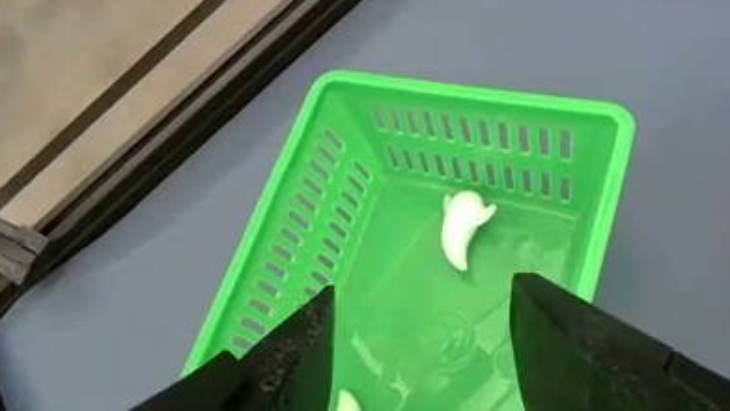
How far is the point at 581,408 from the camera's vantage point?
0.253ft

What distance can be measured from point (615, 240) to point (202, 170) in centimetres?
19.7

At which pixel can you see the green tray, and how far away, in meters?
(335,191), 0.244 meters

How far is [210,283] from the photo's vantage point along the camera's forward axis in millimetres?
279

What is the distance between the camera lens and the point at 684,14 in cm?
25.5

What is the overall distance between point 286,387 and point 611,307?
0.585 ft

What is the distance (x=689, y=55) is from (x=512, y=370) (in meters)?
0.147

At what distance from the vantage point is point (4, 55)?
1.863m

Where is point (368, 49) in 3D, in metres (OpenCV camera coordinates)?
(0.002, -0.079, 0.305)

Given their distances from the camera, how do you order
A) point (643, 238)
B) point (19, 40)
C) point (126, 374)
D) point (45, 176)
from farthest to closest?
point (19, 40)
point (45, 176)
point (126, 374)
point (643, 238)

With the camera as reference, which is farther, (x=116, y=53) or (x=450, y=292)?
(x=116, y=53)

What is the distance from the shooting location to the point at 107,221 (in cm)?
31.0

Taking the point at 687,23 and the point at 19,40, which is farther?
the point at 19,40

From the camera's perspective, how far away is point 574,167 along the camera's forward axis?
210 mm

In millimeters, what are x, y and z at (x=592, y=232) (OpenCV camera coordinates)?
(64, 8, 171)

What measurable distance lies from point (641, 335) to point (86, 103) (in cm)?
176.5

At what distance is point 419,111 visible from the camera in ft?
0.721

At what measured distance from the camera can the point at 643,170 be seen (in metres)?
0.233
